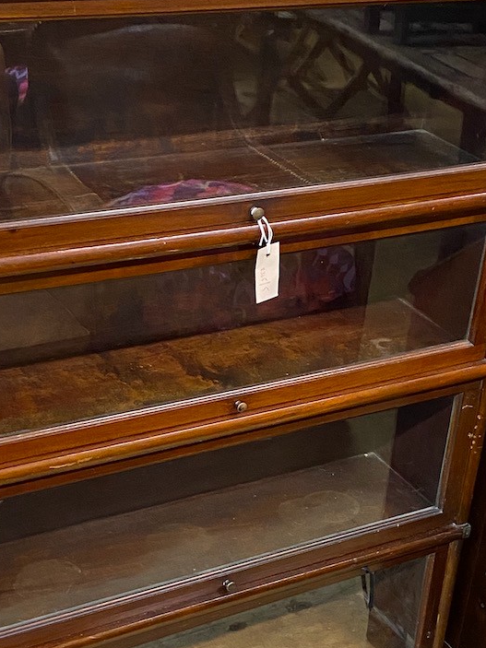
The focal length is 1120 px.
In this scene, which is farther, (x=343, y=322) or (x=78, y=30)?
(x=343, y=322)

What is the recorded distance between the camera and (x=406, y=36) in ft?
4.36

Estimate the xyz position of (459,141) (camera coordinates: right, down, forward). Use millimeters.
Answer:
(271, -226, 1422)

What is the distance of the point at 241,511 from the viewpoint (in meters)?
1.61

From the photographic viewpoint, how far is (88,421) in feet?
4.16

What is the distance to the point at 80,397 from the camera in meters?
1.31

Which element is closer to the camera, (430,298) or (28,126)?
(28,126)

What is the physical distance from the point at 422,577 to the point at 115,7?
1.01 metres

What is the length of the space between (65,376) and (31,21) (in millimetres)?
434

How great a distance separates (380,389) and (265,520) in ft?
0.96

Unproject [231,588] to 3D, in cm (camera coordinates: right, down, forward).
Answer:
(-2, 36, 150)

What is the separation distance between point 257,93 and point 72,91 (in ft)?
0.74

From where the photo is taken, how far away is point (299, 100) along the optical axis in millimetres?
1358

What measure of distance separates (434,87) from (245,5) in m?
0.33

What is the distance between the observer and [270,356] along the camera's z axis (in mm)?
1445

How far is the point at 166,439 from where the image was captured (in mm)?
1304

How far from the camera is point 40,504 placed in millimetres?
1502

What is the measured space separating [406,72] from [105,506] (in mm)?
701

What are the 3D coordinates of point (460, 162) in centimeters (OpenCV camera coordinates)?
(27, -20, 140)

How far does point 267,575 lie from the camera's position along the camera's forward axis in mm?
1530
